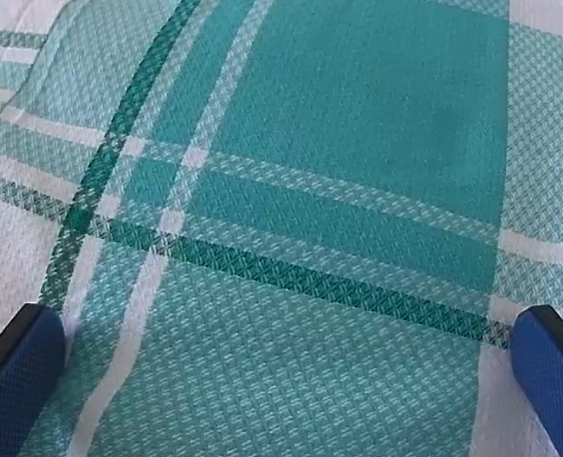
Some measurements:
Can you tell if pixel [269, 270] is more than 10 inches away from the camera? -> No.
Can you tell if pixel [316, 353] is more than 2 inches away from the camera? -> Yes.
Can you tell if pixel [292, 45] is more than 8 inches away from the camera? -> No.
